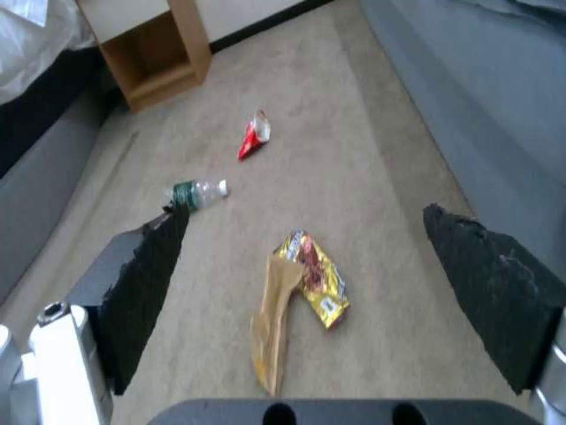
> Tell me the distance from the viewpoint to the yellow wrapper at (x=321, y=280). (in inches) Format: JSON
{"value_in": 21.0}
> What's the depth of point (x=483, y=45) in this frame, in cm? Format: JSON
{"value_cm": 37.6}
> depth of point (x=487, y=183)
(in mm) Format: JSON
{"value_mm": 445}
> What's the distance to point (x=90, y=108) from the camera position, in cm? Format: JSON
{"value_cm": 140.6}
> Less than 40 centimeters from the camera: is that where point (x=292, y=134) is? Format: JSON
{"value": false}
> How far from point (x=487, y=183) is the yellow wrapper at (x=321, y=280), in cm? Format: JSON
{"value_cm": 29.3}
